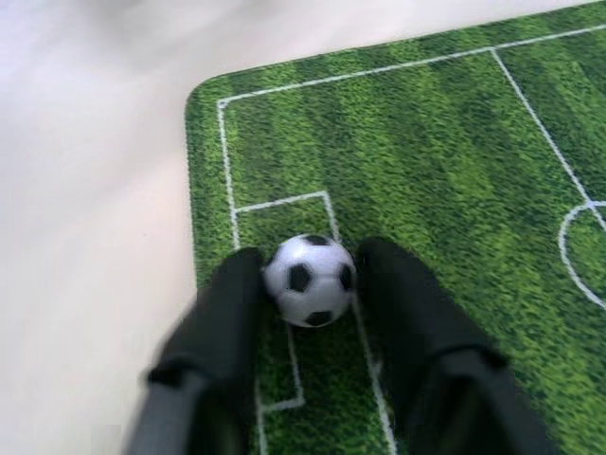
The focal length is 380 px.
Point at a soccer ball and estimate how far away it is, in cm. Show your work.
Location: (310, 274)
Opposite edges: (289, 239), (335, 318)
Size in the image = sqrt((335 - 289)^2 + (318 - 239)^2) = 91 px
True size: about 2.1 cm
Depth = focal length * true size / size in the image = 380 * 2.1 / 91 = 8.8 cm
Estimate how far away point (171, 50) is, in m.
0.155
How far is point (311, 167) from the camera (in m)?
0.122
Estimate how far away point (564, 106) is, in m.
0.124
